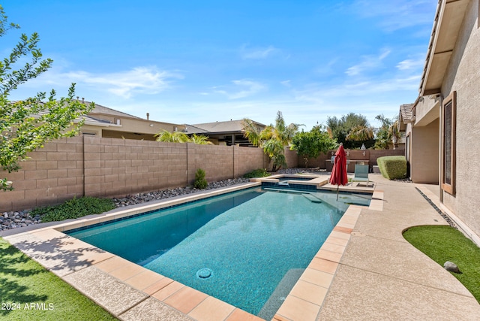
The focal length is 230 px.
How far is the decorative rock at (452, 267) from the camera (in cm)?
325.6
